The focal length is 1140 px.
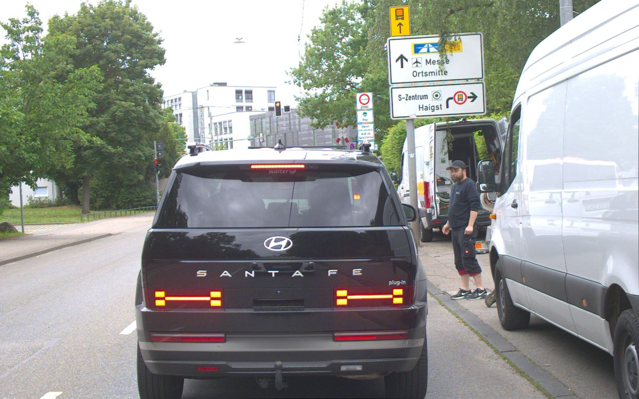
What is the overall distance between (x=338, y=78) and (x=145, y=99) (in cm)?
1109

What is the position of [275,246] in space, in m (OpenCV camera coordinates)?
(-0.24, 0.29, 6.54)

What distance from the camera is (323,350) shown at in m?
6.69

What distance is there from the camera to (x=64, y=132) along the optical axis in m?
37.6

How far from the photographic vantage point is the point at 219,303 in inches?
264

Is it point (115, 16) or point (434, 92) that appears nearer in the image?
point (434, 92)

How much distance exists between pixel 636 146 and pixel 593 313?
4.70 ft

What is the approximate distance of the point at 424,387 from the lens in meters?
7.34

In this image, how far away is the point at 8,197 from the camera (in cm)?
3444

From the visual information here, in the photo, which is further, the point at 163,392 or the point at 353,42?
the point at 353,42

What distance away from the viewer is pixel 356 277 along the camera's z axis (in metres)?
6.65

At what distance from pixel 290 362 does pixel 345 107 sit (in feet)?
185

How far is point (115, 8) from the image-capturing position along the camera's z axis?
61206mm

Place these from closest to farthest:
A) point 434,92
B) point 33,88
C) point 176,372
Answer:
point 176,372
point 434,92
point 33,88

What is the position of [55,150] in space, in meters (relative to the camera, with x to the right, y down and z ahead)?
(-8.46, -1.43, 36.81)

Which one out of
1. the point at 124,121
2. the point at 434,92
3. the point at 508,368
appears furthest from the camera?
the point at 124,121

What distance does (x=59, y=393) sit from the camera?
26.8 ft

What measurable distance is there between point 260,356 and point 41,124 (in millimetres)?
31237

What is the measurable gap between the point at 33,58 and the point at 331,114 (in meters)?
31.3

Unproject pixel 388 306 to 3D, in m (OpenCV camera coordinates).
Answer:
(0.42, 0.65, 6.71)

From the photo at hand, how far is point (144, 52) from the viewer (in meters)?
60.4

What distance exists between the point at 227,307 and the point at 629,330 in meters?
2.49

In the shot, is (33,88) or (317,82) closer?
(33,88)
